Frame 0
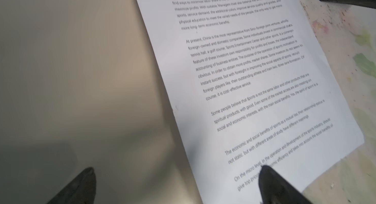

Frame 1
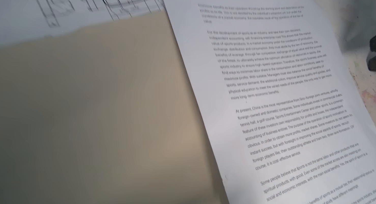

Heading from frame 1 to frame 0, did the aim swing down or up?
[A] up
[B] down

[B]

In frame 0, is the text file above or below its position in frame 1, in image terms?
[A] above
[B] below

[A]

